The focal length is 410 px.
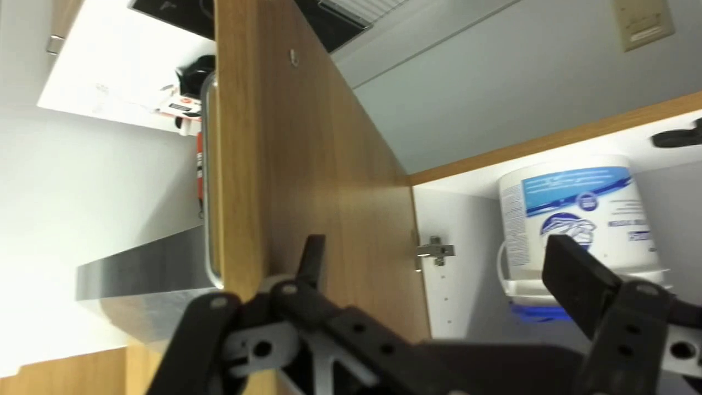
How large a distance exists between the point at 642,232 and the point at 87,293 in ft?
3.119

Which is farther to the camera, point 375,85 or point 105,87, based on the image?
point 105,87

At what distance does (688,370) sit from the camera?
112 millimetres

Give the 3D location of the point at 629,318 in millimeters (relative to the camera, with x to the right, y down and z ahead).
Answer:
(65, 28, 94)

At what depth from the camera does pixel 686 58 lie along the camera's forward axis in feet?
2.119

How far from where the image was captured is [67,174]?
137.8 cm

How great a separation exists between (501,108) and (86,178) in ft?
4.467

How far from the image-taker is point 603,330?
0.296ft

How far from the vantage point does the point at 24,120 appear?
1318 mm

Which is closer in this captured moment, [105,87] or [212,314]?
[212,314]

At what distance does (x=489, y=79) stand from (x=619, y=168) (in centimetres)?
44.1

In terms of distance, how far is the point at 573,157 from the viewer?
1.597 ft

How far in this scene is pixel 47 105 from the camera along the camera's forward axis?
136.3 centimetres

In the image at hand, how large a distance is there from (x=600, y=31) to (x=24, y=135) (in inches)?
63.70

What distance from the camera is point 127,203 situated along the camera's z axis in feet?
4.864

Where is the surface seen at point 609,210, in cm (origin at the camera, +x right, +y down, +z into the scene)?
(31.1, 1.5, 48.6)

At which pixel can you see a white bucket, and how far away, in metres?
(578, 220), 0.489 metres
